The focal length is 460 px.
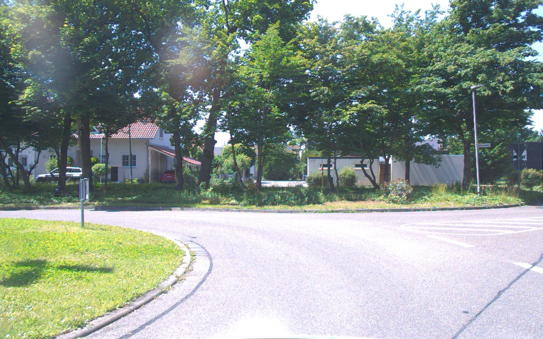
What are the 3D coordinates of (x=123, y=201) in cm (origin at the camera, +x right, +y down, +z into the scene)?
(-717, 154, 2147)

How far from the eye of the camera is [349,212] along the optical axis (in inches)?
678

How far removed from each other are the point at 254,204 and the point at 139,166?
88.0ft

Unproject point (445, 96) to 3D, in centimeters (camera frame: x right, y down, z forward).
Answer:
(953, -380, 2572)

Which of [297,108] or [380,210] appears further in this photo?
[297,108]

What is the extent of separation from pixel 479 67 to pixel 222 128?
1250 centimetres

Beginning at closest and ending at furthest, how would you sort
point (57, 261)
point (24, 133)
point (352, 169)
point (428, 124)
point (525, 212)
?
1. point (57, 261)
2. point (525, 212)
3. point (24, 133)
4. point (428, 124)
5. point (352, 169)

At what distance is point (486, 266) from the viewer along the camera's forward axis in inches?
284

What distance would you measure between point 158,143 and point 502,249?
4038 cm

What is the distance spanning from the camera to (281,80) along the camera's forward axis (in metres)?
24.9

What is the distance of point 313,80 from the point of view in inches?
963

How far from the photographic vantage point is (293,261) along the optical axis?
750 cm

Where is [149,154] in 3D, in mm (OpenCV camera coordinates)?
(-11872, -1126, 42795)

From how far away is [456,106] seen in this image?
2349 cm

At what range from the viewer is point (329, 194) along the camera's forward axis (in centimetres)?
2366

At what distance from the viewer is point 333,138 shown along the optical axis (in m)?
21.7

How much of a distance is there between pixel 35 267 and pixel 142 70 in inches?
796

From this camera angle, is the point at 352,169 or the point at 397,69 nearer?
the point at 397,69

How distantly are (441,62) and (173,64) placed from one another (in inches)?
509

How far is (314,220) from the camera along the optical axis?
13.7 m

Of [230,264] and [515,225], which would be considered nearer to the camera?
[230,264]

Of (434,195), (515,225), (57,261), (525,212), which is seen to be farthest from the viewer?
(434,195)

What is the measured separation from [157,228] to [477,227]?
839cm
